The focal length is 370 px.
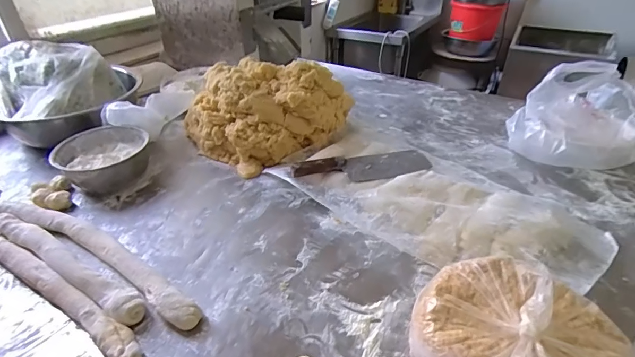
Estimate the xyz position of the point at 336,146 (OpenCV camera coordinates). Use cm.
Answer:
(4.3, -7.1, 83.4)

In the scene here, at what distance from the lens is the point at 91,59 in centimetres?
94.8

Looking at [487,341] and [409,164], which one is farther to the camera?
[409,164]

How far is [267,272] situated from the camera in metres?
0.613

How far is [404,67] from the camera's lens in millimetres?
2148

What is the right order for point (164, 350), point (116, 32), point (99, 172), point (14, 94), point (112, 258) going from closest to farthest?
point (164, 350)
point (112, 258)
point (99, 172)
point (14, 94)
point (116, 32)

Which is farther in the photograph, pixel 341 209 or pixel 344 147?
pixel 344 147

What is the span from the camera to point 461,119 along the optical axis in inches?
42.31

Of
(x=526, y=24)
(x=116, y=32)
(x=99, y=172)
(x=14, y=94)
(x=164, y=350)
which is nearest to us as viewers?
(x=164, y=350)

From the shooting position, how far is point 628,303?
0.563m

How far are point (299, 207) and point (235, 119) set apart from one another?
257 mm

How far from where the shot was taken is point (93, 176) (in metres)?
0.760

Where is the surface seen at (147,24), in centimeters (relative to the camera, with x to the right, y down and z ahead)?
(-63.8, -57.8, 140.8)

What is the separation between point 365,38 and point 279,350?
2244 millimetres

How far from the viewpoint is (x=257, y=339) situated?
519 mm

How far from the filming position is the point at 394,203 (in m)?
0.687

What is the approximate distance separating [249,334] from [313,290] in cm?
11.9

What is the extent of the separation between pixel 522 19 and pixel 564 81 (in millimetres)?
1715

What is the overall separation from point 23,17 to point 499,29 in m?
2.288

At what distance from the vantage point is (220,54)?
119.1 cm

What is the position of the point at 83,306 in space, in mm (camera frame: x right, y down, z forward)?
(-343, 188, 538)

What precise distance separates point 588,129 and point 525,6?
182.9 centimetres

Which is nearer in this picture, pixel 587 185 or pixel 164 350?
pixel 164 350
